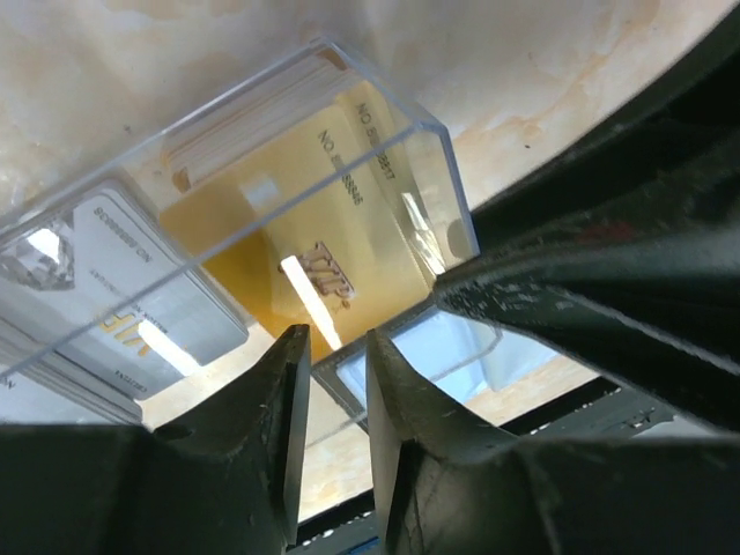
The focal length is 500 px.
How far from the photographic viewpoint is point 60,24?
11.5 cm

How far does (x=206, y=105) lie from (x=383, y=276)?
0.249 ft

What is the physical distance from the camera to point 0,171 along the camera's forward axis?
131 mm

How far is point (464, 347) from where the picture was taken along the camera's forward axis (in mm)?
269

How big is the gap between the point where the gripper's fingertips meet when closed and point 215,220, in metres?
0.050

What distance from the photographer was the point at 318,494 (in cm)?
34.6

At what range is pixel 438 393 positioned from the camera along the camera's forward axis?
0.097m

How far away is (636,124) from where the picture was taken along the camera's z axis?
0.110 metres

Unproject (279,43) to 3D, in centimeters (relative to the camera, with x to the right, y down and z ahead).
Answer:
(-2.6, -6.6, 13.9)

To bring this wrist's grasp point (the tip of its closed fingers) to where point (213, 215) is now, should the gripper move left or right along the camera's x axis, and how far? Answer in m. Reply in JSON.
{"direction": "left", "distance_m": 0.030}

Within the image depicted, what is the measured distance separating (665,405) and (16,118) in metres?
0.177

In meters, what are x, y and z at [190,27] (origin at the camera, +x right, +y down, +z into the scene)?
(-0.047, -0.066, 0.127)

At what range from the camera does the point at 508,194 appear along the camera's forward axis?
0.138 m

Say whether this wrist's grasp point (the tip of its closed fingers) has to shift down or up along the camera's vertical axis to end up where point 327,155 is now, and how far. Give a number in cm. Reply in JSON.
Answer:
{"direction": "up", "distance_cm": 5.1}

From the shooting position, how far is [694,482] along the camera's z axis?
33 mm

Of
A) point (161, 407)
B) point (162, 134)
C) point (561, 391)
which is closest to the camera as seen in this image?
point (162, 134)

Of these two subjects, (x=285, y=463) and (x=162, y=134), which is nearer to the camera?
(x=285, y=463)

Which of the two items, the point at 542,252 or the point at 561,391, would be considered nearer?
the point at 542,252

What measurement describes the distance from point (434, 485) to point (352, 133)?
92 mm

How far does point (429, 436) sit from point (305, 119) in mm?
82

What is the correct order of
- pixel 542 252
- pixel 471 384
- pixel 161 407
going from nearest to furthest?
pixel 542 252, pixel 161 407, pixel 471 384

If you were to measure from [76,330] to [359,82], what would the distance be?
0.124 meters

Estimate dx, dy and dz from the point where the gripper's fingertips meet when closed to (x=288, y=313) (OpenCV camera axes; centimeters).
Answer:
(-1.6, -0.8, 1.2)

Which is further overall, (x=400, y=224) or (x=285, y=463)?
(x=400, y=224)

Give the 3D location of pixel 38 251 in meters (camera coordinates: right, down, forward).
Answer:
(-0.098, -0.008, 0.140)

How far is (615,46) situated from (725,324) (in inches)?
4.90

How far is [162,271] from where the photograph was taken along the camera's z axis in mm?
162
